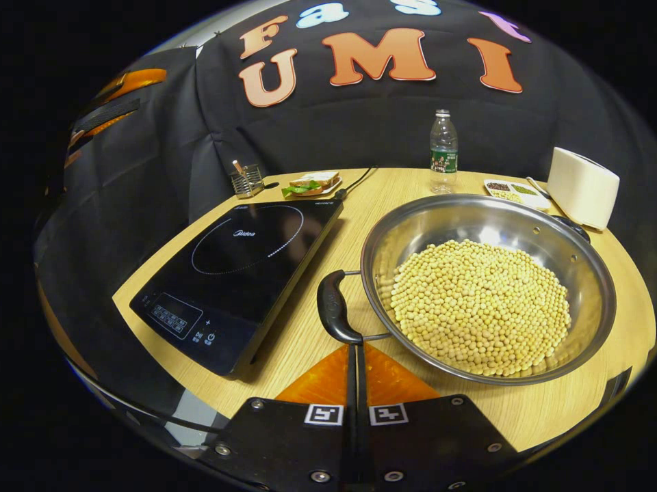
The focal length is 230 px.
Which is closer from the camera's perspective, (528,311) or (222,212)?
(528,311)

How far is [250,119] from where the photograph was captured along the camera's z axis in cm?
69.5

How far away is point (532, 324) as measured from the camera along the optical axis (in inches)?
5.15

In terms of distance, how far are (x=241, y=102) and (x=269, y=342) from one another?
92.8 centimetres

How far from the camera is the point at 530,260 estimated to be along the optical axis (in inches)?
7.53

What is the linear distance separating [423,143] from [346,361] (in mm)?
727

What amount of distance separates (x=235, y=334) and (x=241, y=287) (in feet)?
0.211

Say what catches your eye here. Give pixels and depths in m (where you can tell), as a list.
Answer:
- water bottle (443,151)
- steel pot (571,274)
- wooden table (298,348): 0.198 m
- wire holder (246,180)
- white toaster (582,187)
- plated sandwich (313,183): 0.476 m

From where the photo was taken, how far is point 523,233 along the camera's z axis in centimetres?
21.0

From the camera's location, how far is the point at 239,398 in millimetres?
151

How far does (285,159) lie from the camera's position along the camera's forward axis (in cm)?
79.8

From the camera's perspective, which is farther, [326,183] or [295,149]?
[295,149]

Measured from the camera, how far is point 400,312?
195mm

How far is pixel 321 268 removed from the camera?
0.297 m

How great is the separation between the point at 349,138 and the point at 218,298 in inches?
27.29

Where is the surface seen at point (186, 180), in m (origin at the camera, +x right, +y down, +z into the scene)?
(-0.619, -0.319, 0.758)

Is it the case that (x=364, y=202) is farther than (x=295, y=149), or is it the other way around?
(x=295, y=149)

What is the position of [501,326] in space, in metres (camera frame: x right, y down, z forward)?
(0.161, 0.088, 0.146)
